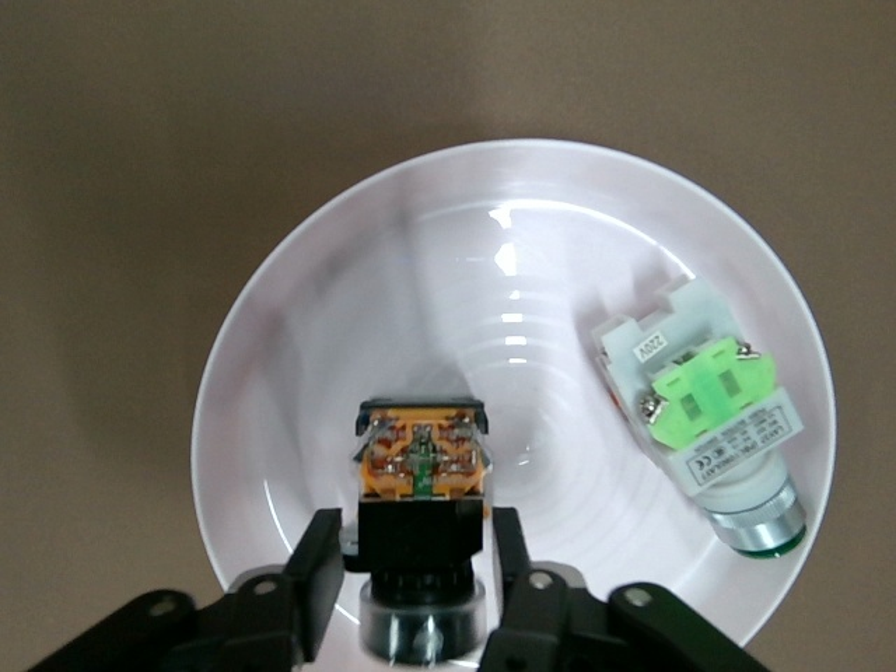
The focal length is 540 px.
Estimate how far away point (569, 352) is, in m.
0.165
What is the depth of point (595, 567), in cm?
17.9
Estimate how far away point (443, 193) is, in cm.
14.6
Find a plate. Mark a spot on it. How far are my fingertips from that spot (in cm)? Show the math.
Where the fingertips would meet: pixel (415, 535), depth ≈ 16.4 cm
Plate: pixel (462, 273), depth ≈ 15.7 cm
Ahead = object depth − fingertip depth = 15.7 − 16.4 = -0.7 cm
Right of the fingertips ≈ 1.4 cm
Down from the fingertips ≈ -7.8 cm
Distance = √(ahead² + right² + down²) = √((-0.7)² + 1.4² + (-7.8)²) = 8.0 cm
